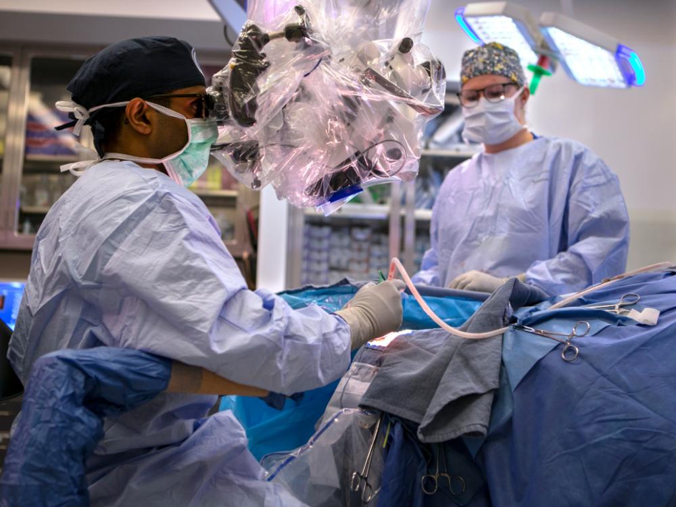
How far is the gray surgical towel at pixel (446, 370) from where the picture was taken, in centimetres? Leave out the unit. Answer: 183.1
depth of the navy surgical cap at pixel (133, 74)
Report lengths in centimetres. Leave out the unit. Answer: 183.9
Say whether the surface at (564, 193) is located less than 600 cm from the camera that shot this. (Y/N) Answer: Y
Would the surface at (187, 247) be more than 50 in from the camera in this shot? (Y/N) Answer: Y
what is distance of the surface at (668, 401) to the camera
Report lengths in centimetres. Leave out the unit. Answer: 168.0
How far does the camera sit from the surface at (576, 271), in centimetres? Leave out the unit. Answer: 257.9
